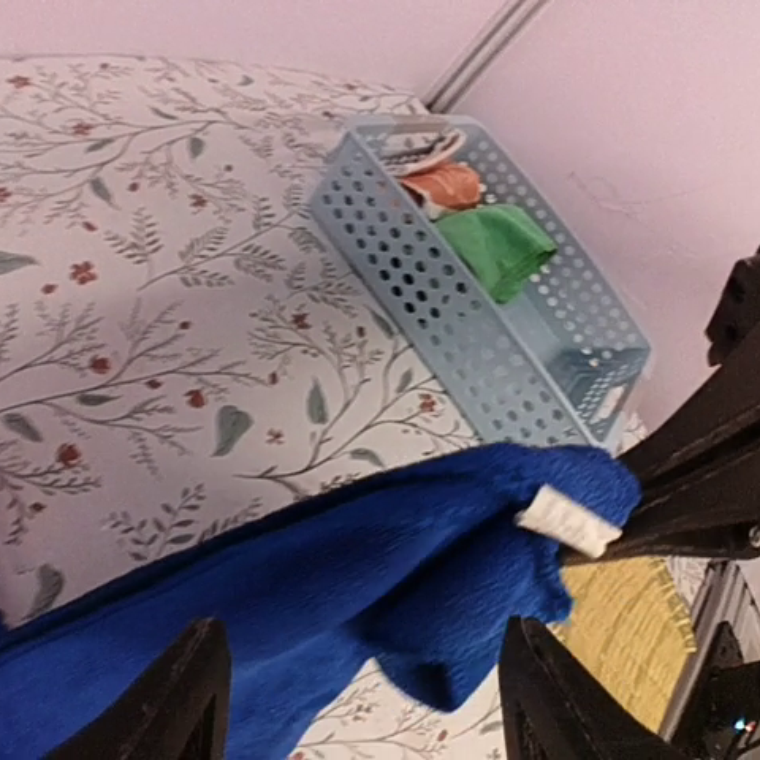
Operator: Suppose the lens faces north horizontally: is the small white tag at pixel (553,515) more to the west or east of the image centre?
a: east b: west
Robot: a
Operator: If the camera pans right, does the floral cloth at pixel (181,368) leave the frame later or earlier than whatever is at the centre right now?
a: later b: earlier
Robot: b
